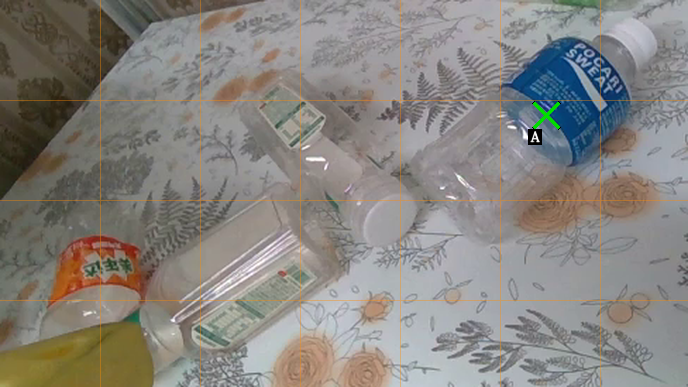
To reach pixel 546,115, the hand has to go right.
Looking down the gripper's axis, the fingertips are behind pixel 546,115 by 0.20 m.
